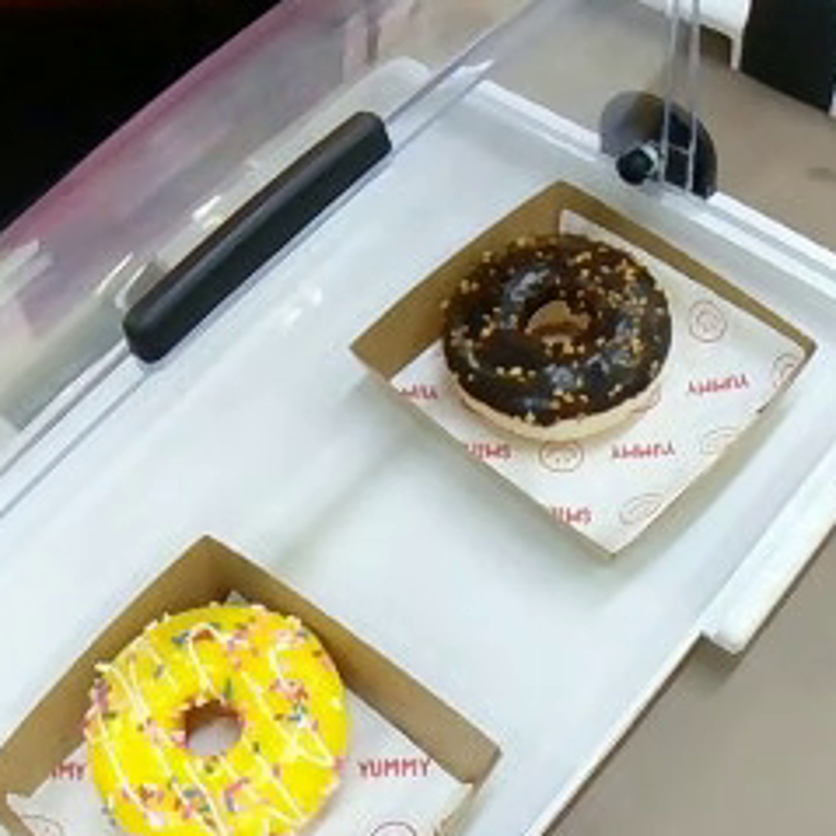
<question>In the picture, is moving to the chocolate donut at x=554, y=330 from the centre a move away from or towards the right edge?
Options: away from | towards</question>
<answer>towards</answer>
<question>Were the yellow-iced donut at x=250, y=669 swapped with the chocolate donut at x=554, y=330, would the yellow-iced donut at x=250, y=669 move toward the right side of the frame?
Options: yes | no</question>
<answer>yes</answer>
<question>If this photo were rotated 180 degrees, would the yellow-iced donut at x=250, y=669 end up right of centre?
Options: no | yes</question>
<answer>yes</answer>
